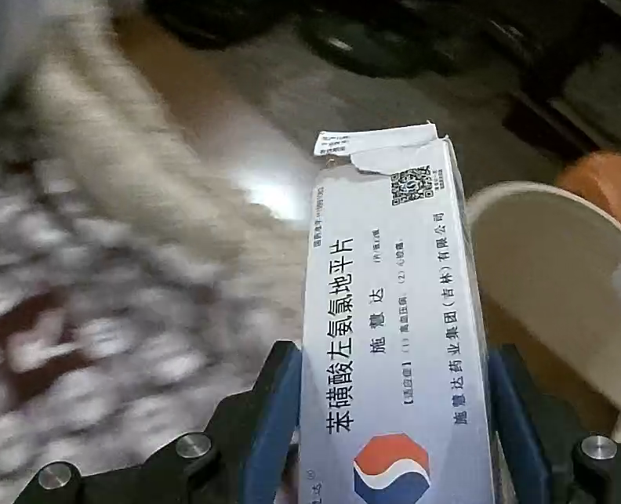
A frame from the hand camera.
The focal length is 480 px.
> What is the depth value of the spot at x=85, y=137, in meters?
About 0.232 m.
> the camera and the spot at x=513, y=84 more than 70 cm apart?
Yes
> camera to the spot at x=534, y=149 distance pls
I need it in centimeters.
Maybe 106.5 cm.
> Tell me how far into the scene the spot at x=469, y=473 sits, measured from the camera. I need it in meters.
I'd say 0.095 m.
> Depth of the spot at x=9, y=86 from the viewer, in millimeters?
I'd say 241 mm.
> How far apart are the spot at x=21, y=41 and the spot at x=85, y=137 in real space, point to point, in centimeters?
I'd say 7.6 cm.
